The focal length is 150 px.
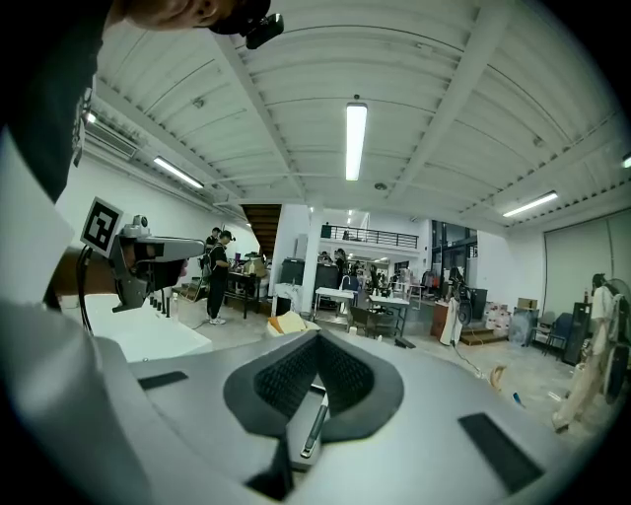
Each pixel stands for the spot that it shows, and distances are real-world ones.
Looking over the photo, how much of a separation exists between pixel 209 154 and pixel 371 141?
267.9 cm

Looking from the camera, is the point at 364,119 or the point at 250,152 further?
the point at 250,152

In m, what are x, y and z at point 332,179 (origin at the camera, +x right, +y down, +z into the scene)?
(0.266, -1.465, 2.677)

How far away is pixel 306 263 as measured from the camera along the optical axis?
10.134 ft

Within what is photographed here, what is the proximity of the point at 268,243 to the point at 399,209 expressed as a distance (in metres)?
3.982

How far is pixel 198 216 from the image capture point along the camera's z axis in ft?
12.194

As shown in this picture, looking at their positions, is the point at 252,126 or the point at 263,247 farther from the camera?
the point at 263,247

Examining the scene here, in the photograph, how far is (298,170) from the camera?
250.7cm

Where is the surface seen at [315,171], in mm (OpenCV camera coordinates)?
(-54, -1528, 2498)

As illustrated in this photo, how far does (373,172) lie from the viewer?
2254mm

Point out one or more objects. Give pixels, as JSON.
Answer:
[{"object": "squeegee handle", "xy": [315, 426]}]

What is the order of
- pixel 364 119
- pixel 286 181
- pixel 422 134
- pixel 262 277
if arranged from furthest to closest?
pixel 262 277, pixel 286 181, pixel 422 134, pixel 364 119

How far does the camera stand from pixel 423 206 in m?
2.850

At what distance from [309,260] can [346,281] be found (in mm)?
909

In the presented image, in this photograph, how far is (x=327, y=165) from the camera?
90.15 inches

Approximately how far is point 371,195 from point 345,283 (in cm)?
199.6

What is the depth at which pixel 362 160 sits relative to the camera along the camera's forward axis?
2023mm

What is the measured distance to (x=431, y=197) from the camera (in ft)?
8.365
